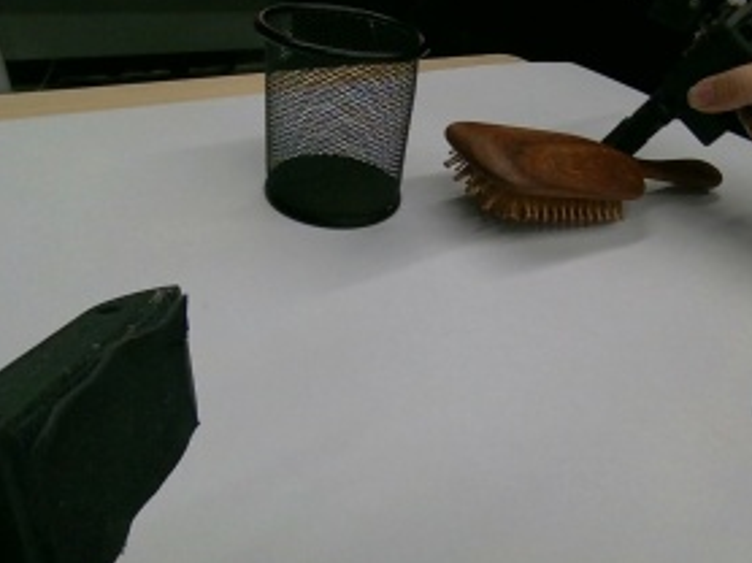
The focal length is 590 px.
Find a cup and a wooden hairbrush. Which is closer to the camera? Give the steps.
Cup: pixel (344, 52), depth ≈ 27.3 cm
Wooden hairbrush: pixel (545, 177), depth ≈ 34.8 cm
Depths: 27.3 < 34.8
Closer to the camera: cup
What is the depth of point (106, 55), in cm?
151.9
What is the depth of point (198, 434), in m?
0.214
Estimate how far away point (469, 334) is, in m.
0.284
